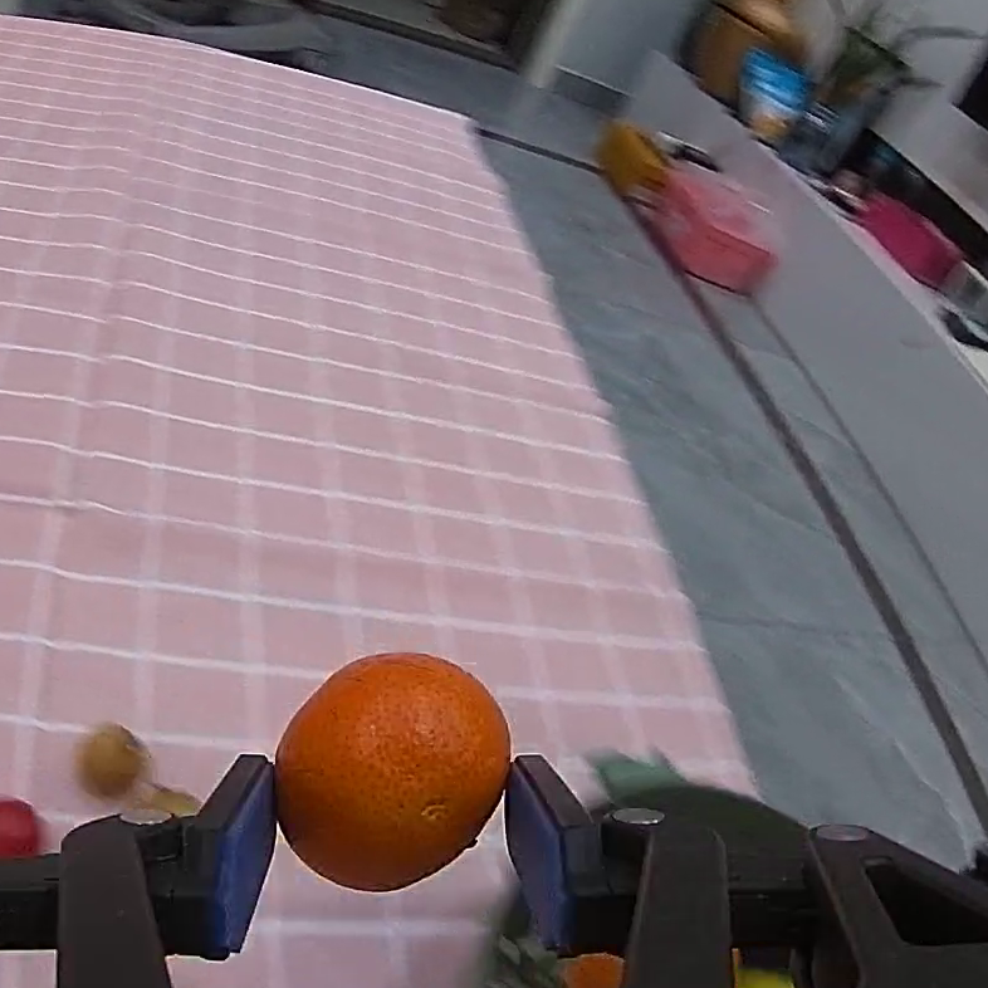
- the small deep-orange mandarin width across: 4.1 centimetres
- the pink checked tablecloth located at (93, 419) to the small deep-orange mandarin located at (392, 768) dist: 37.5 centimetres
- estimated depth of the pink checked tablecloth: 46.3 centimetres
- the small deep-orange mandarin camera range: 13.8 centimetres
